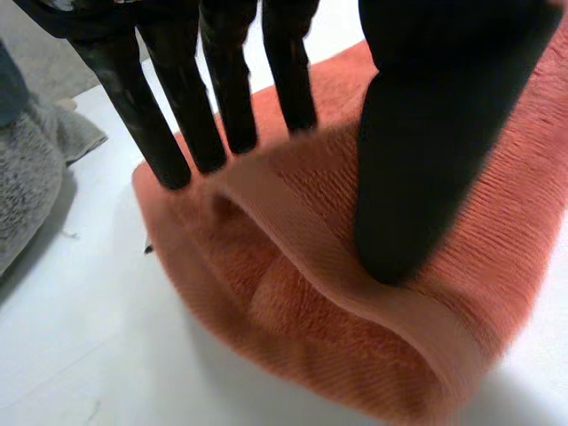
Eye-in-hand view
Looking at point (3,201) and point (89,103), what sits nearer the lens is point (3,201).
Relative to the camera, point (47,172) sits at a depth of 8.9 in.
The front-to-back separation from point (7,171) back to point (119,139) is 3.9 in.
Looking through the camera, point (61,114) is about 12.2 in away.
